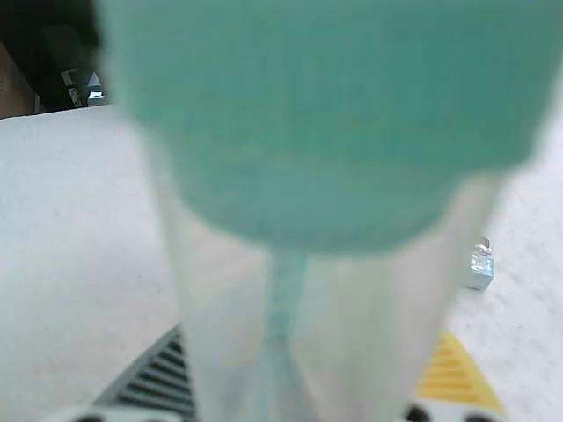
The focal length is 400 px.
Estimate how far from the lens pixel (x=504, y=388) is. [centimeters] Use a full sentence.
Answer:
From where the picture was taken, pixel (x=504, y=388) is about 21.6cm away.
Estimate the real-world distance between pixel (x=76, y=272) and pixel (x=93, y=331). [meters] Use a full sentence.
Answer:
Taking depth into account, pixel (x=76, y=272) and pixel (x=93, y=331) are 0.053m apart.
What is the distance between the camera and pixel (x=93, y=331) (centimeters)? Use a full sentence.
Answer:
From where the picture was taken, pixel (x=93, y=331) is about 24.9cm away.
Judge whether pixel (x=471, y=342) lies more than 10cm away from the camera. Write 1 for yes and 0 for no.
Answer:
1
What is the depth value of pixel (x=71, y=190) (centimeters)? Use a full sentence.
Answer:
Pixel (x=71, y=190) appears at a camera distance of 34.1cm.
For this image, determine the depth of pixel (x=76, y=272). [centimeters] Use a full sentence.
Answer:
The camera is separated from pixel (x=76, y=272) by 28.1cm.
